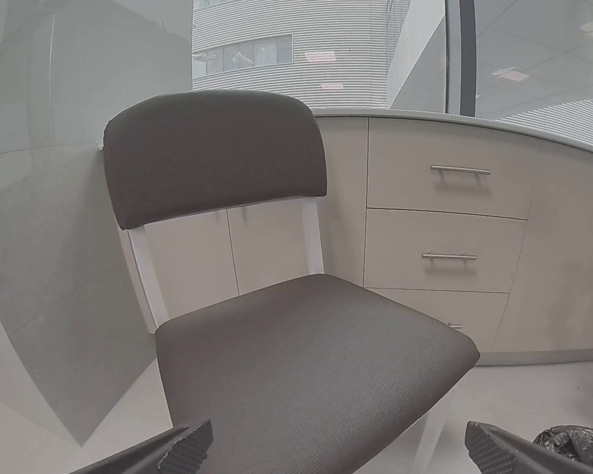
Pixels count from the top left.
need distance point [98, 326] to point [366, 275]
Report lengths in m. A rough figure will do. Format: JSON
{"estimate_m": 0.83}
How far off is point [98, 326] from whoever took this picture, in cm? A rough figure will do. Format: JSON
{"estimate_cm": 74}
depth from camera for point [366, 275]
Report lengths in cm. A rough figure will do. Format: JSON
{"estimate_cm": 74}
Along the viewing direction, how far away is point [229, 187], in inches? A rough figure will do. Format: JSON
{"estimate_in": 18}
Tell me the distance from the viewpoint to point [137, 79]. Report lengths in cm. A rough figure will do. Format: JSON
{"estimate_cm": 89}
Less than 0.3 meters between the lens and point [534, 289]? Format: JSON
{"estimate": false}
